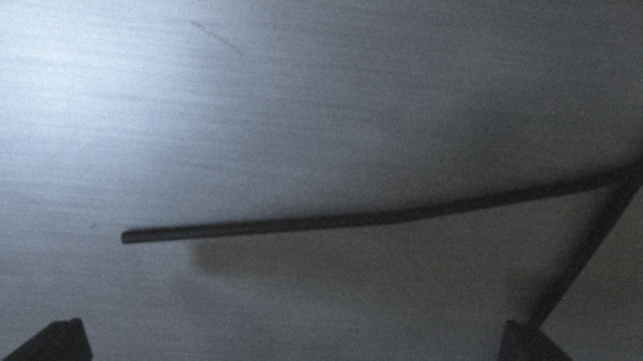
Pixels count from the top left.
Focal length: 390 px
Input: Which side of the fingers is the point at (613, 147) on, and how far over? No need to be exact.
Output: right by 95 mm
Input: How far ahead along the tool axis is the point at (498, 213) from the TCP? No need to be exact.
Output: 40 mm
Input: Need the vertical delta between the gripper's pointing axis and the point at (498, 213) in end-effector coordinates. No need to be exact.
Output: up by 15 mm
Input: Where does the point at (498, 213) sit laterally compared with the fingertips? No need to be exact.
Output: right by 64 mm
Input: Can you tell me how I should move the hand, sideways, vertically and forward or back, to get to the point at (248, 30)? No need to be exact.
Output: left by 12 mm; up by 70 mm; forward by 34 mm
Input: 20 mm forward along the gripper axis — would that still leave it short of the point at (613, 147)? Write 1 for yes and 0 for no.
Output: 1
